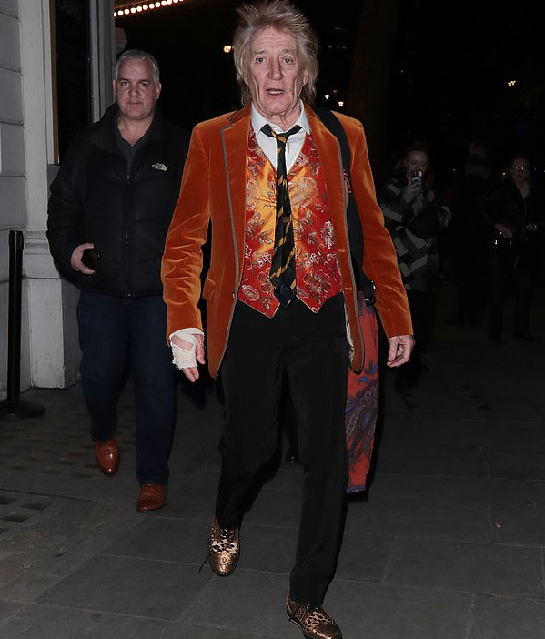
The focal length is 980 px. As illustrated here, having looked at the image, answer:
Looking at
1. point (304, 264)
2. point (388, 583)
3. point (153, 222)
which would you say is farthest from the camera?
point (153, 222)

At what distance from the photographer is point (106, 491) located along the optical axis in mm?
5162

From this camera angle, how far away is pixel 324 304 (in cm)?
339

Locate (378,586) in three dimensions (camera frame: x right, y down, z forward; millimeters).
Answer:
(422, 1059, 3908)

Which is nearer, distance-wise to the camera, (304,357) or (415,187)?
(304,357)

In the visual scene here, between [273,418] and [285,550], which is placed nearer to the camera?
[273,418]

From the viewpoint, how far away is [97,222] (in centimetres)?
492

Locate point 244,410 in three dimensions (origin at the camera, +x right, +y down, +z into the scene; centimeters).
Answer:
(-10, 33, 354)

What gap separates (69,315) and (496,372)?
12.2 feet

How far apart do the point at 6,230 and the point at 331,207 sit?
435cm

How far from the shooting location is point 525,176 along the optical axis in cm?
996

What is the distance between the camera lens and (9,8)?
23.5ft

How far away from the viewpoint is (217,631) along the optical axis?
3.49 m

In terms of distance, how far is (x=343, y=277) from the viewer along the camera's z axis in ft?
11.1

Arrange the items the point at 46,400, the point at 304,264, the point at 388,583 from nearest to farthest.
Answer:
1. the point at 304,264
2. the point at 388,583
3. the point at 46,400

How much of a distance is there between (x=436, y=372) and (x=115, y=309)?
4.31m

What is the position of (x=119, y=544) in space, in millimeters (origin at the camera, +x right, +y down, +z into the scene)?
(-675, 995, 4357)

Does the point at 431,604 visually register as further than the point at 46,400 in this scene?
No

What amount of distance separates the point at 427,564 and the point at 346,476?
2.97ft

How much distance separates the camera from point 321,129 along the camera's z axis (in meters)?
3.41

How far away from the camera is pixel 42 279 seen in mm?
7462

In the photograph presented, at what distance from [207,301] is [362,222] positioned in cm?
63

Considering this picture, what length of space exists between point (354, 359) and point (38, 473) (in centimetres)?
260
